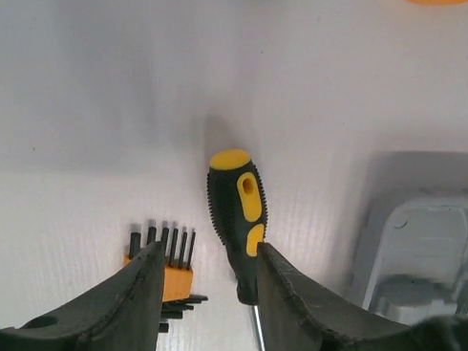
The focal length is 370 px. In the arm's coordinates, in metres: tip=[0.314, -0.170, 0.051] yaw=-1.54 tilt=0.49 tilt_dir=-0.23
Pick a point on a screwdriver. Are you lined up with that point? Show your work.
Screwdriver: pixel (236, 196)
Where the gripper would land: (199, 213)
Offset right in the image ≈ 0.014 m
Offset up in the image ≈ 0.017 m
Image right, in the arm's axes = (cos(yaw), sin(yaw)) = (cos(-1.54), sin(-1.54)) = (0.031, -1.000)
Image up, in the arm's axes = (-sin(yaw), cos(yaw)) = (1.000, 0.031)
Move = offset right · image right + offset up · image up = 0.014 · (0.031, -1.000) + 0.017 · (1.000, 0.031) = (0.017, -0.013) m
New position = tip + move = (0.314, -0.170) + (0.017, -0.013) = (0.331, -0.183) m
Length of the move = √(0.017² + (-0.013)²) = 0.021 m
Lined up (within 0.02 m)? 0.021 ≥ 0.02, so no
